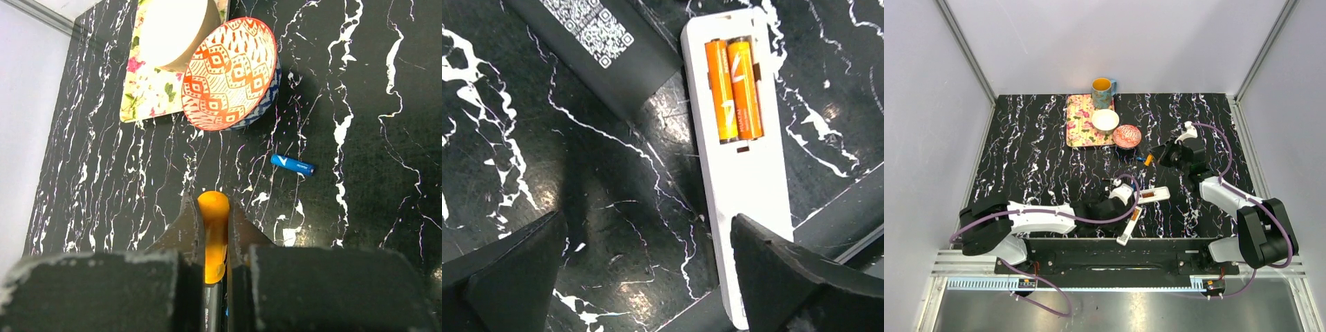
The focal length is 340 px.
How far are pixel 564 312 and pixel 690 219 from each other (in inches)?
3.29

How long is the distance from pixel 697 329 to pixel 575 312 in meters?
0.07

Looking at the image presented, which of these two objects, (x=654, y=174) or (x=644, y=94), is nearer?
(x=644, y=94)

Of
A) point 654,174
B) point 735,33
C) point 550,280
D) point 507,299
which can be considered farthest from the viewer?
point 654,174

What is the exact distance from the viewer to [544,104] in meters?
0.16

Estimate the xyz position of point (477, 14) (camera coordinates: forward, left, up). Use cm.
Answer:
(15.5, 8.7, 7.1)

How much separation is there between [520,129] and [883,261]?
20.8 cm

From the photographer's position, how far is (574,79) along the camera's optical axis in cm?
16.3

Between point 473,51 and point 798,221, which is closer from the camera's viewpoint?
point 473,51

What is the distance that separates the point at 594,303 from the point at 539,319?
0.07m

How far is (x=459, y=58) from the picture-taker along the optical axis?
0.16 meters

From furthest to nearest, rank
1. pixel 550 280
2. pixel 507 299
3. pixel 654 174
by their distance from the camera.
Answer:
pixel 654 174
pixel 550 280
pixel 507 299

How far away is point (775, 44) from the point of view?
17.1 centimetres

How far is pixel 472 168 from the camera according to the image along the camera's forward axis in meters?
0.16

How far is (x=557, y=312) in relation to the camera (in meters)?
0.18

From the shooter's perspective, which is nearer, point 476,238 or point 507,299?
point 507,299

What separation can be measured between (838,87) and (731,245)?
10.0cm

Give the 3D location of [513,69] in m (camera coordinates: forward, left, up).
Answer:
(0.160, 0.072, 0.046)

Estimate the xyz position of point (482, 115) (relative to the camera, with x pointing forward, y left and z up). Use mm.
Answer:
(161, 87, 24)

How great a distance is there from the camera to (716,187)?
0.519 ft

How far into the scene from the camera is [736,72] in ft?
0.50

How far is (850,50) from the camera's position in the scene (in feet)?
0.58
